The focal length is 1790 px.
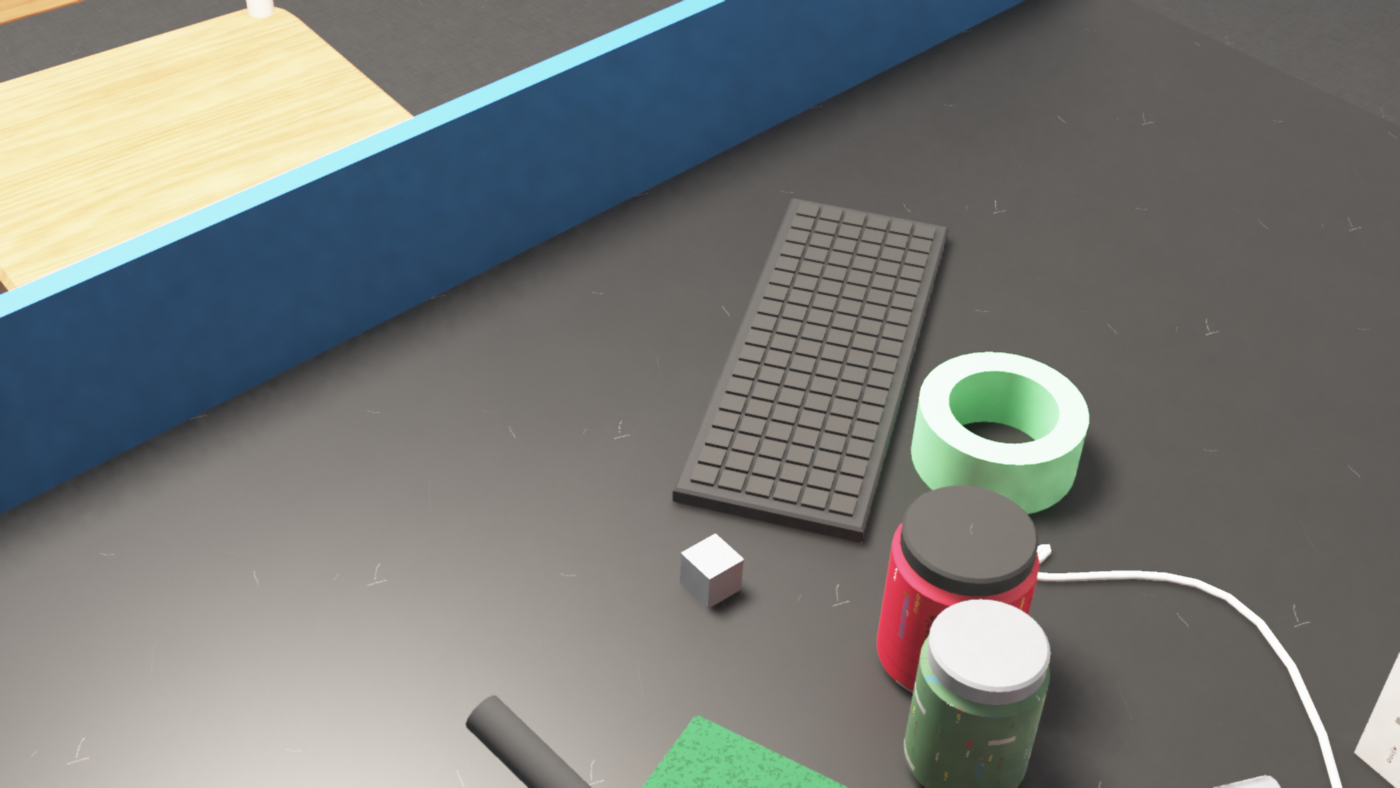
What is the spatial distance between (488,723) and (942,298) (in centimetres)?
61.4

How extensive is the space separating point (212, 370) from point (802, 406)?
0.412 m

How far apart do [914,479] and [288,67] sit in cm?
94.7

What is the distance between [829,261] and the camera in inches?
54.82

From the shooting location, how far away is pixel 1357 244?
4.821ft

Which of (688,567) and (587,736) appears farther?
(688,567)

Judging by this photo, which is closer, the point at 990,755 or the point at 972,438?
the point at 990,755

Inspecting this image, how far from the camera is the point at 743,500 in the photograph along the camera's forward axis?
1.193 meters

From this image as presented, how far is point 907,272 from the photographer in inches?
54.57

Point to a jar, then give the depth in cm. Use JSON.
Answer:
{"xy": [977, 697], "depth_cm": 97.0}

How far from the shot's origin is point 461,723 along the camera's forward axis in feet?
3.481

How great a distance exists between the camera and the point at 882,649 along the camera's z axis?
1097mm

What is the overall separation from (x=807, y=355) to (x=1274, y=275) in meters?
0.406

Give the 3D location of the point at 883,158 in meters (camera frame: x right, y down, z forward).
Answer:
(0.157, -0.202, 1.535)

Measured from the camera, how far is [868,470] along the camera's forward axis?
1.220 metres

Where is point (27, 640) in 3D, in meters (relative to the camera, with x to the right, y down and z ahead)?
(-0.410, 0.150, 1.094)

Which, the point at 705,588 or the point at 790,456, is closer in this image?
the point at 705,588

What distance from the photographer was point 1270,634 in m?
1.135
